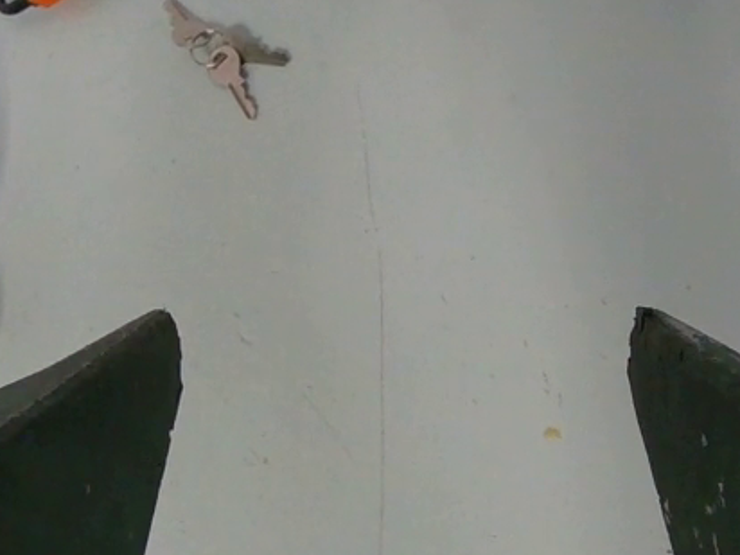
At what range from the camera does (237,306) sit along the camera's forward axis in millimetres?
349

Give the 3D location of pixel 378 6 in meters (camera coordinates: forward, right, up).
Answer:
(0.337, 0.004, 0.120)

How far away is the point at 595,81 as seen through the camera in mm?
293

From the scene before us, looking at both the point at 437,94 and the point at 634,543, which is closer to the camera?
the point at 634,543

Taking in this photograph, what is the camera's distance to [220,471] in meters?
0.343

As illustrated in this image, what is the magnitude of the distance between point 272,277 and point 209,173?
62 millimetres

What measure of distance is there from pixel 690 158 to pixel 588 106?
1.72 inches

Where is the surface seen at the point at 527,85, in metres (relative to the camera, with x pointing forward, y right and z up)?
(0.305, 0.063, 0.077)

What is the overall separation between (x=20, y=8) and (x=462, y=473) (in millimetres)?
336

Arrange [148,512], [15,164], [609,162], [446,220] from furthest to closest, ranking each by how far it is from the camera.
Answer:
[15,164] → [446,220] → [609,162] → [148,512]

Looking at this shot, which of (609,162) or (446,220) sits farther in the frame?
(446,220)

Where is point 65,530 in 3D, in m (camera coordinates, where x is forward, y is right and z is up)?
(0.102, -0.039, -0.032)

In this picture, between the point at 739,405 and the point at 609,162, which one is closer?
the point at 739,405

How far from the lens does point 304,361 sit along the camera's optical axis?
1.089 feet

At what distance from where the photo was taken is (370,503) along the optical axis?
313 millimetres

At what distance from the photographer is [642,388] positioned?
140 mm

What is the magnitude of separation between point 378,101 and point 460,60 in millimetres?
40

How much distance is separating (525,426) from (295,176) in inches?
5.76

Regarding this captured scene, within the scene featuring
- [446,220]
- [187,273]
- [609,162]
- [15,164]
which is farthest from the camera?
[15,164]

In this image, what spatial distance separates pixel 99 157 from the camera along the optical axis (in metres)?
0.393

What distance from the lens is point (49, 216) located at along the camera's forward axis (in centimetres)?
40.2

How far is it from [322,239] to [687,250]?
14.8 cm

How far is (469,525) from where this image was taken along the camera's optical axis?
296mm
